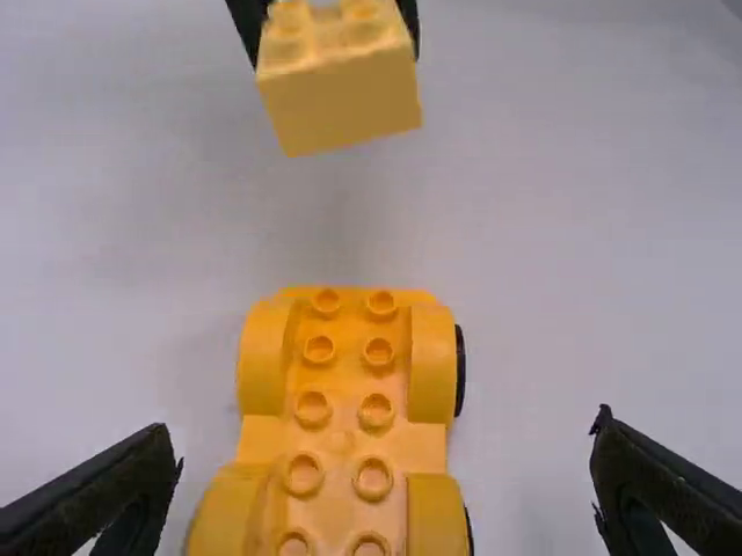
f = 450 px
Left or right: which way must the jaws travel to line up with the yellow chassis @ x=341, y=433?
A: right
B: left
B: left
